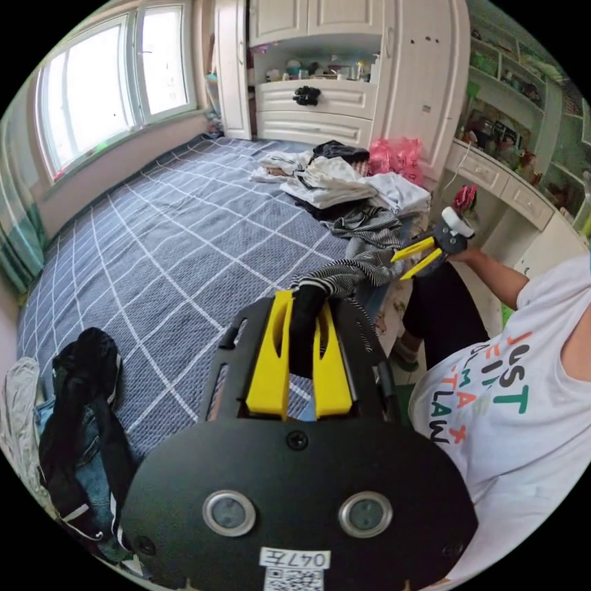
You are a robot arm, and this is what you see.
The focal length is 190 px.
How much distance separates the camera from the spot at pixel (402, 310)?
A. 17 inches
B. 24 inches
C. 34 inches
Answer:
A
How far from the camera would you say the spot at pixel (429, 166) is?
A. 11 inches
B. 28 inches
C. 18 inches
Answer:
B
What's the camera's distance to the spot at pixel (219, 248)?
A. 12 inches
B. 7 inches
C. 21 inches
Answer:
C
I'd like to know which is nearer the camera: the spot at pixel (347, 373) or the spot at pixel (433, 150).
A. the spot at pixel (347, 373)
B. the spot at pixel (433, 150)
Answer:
A
